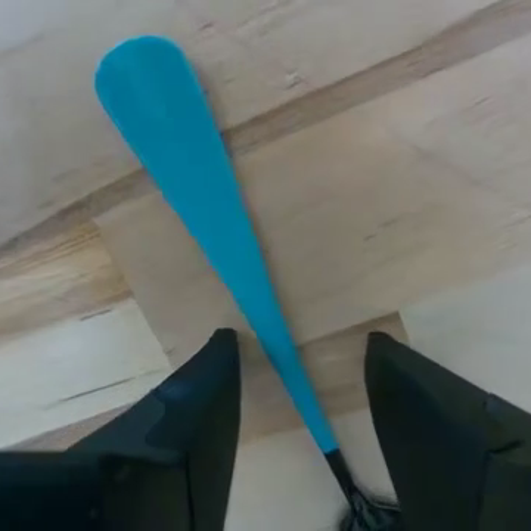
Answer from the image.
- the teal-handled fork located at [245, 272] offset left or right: left by 1.3 cm
